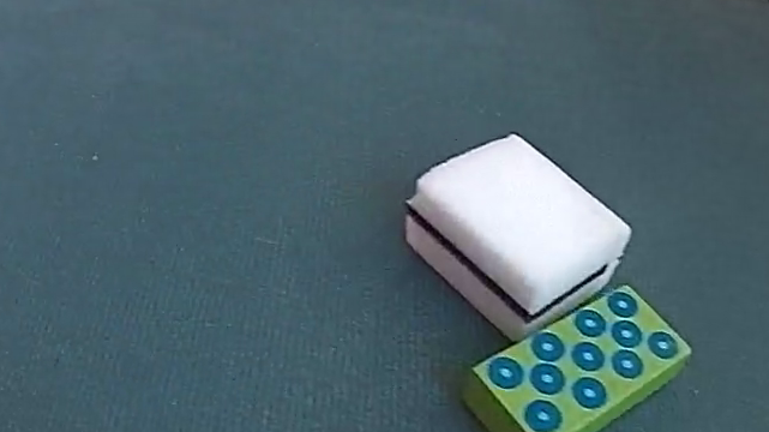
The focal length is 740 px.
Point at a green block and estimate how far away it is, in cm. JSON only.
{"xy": [576, 394], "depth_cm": 19.0}
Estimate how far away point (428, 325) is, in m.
0.21
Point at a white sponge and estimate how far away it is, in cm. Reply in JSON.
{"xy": [522, 232], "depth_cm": 20.6}
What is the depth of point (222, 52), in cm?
28.6
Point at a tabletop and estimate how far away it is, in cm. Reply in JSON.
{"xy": [108, 310], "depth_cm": 19.8}
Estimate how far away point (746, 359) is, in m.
0.23
